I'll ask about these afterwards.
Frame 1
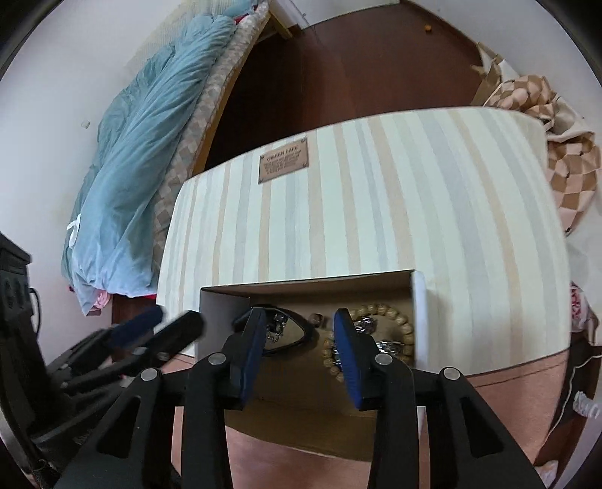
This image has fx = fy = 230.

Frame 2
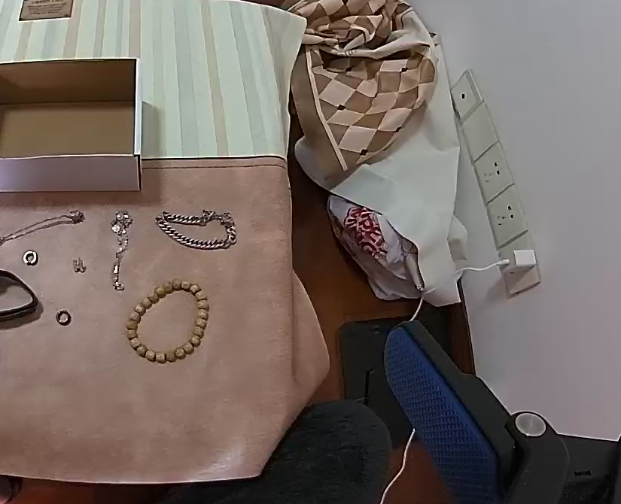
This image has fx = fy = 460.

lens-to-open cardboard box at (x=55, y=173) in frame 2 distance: 38.3 cm.
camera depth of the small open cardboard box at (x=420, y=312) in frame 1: 10.6 cm.
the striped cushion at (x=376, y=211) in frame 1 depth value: 20.5 cm.
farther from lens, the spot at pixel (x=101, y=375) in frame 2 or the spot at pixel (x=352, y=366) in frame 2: The spot at pixel (x=352, y=366) in frame 2.
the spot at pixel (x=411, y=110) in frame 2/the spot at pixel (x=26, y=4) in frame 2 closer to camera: The spot at pixel (x=26, y=4) in frame 2.
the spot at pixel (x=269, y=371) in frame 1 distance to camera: 21.7 cm.
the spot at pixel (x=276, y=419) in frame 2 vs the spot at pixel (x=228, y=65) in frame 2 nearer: The spot at pixel (x=276, y=419) in frame 2.
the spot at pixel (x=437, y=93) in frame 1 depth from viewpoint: 63.6 cm.
